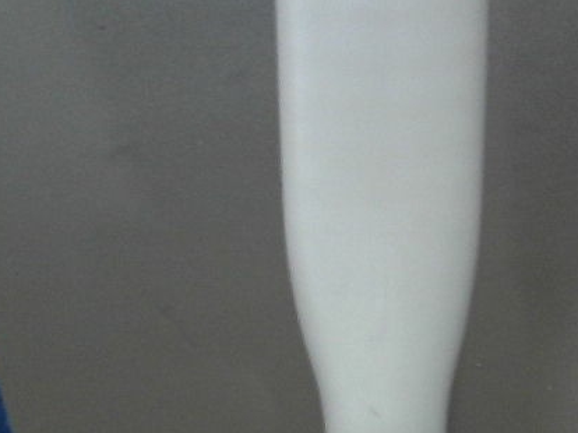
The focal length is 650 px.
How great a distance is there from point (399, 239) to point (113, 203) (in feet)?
0.448

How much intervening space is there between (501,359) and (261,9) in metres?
0.145

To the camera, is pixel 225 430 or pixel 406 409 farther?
pixel 225 430

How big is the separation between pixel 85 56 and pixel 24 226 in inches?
2.52

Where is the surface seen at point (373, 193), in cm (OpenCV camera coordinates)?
(1.6, -0.4, 12.1)

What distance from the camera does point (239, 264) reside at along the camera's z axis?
0.746ft

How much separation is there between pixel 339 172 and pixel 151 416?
6.10 inches

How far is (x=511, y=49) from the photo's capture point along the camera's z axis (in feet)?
0.683

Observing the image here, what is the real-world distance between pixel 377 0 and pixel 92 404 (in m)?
0.185

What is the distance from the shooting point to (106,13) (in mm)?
221

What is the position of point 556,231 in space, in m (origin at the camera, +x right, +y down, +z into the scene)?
(0.090, 0.005, 0.214)

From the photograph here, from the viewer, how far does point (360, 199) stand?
121 millimetres

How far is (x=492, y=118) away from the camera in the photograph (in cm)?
21.2

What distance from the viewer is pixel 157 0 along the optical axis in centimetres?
21.9

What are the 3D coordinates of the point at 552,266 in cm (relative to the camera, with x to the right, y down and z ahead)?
(9.0, 1.7, 21.5)

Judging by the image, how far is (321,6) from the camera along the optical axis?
124 millimetres

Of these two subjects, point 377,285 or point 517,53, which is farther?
point 517,53

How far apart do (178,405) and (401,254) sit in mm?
146

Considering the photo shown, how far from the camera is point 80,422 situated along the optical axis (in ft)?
0.795

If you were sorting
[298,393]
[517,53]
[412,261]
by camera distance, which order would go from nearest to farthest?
1. [412,261]
2. [517,53]
3. [298,393]

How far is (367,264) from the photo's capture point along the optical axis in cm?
12.1

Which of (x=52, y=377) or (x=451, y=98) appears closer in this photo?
(x=451, y=98)

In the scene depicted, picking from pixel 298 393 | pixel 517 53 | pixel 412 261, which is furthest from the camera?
pixel 298 393
